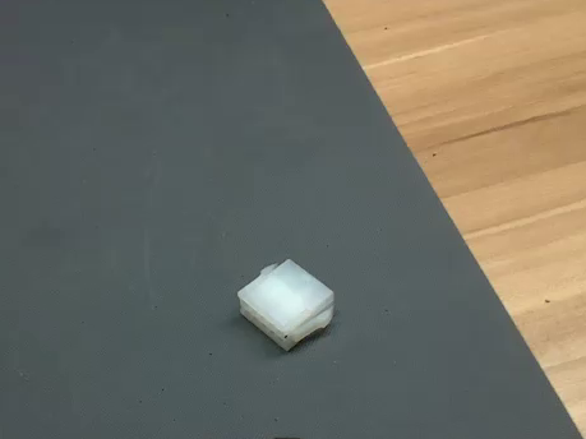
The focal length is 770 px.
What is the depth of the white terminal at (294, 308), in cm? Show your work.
True size ~ 2.8 cm
Opposite edges: (257, 278), (319, 329)
Apparent size = sqrt((319 - 257)**2 + (329 - 278)**2) = 80 px
Depth = focal length * true size / apparent size = 770 * 2.8 / 80 = 26.9 cm
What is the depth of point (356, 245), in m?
0.29
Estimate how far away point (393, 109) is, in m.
0.34
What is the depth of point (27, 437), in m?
0.26
